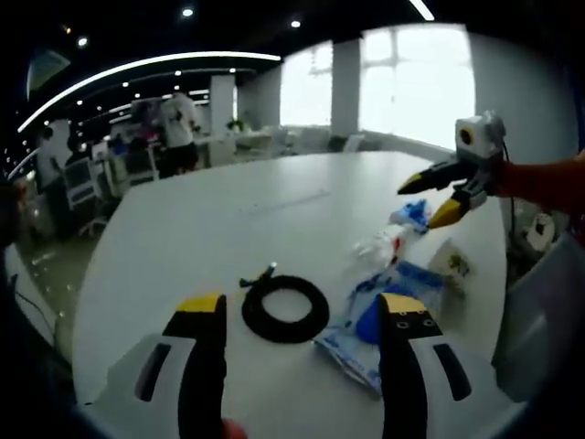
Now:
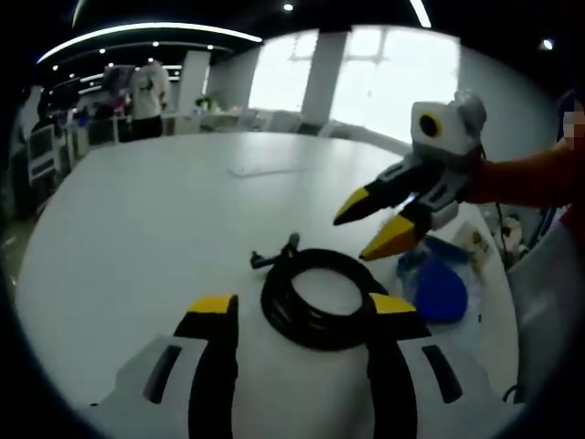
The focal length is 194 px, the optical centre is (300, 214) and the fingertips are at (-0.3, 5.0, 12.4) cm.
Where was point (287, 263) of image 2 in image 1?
[260, 286]
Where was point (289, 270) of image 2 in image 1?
[261, 291]
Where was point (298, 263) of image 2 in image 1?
[269, 286]
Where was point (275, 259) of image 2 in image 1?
[254, 282]
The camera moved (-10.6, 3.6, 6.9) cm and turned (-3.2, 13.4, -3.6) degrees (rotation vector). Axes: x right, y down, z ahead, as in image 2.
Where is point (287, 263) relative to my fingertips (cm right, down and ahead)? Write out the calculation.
Match in image 1: (260, 286)
Lens distortion: small
Without the rotation = (260, 286) rotated by (3.2, -13.4, 3.6) degrees = (206, 275)
Disparity in x = 206 - 287 = -81 px
Pixels from centre = 206 - 300 = -94 px
Depth = (focal length × move right - pixels from centre × move ahead) / disparity = (194 × (-10.6) - (-94) × 6.9) / (-81) = (-2056.4 - (-648.6)) / (-81) = -1407.8 / (-81) = 17.4 cm
Right of the camera = (x - centre x) × depth / focal length = (287 - 300) × 17.4 / 194 = -1.2 cm
Down from the camera = (y - centre y) × depth / focal length = (263 - 214) × 17.4 / 194 = 4.4 cm
From the fingertips = (right, down, depth) - fingertips = (-1.2, 4.4, 17.4) - (-0.3, 5.0, 12.4) = (-0.9, -0.6, 5.0) cm
Would closing now pinch that exact spot? no
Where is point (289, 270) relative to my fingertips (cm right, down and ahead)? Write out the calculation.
Match in image 1: (261, 291)
Lens distortion: small
Without the rotation = (261, 291) rotated by (3.2, -13.4, 3.6) degrees = (207, 280)
Disparity in x = 207 - 289 = -82 px
Pixels from centre = 207 - 300 = -93 px
Depth = (focal length × move right - pixels from centre × move ahead) / disparity = (194 × (-10.6) - (-93) × 6.9) / (-82) = (-2056.4 - (-641.7)) / (-82) = -1414.7 / (-82) = 17.3 cm
Right of the camera = (x - centre x) × depth / focal length = (289 - 300) × 17.3 / 194 = -1.0 cm
Down from the camera = (y - centre y) × depth / focal length = (270 - 214) × 17.3 / 194 = 5.0 cm
From the fingertips = (right, down, depth) - fingertips = (-1.0, 5.0, 17.3) - (-0.3, 5.0, 12.4) = (-0.7, 0.0, 4.9) cm
Would closing now pinch that exact spot? no
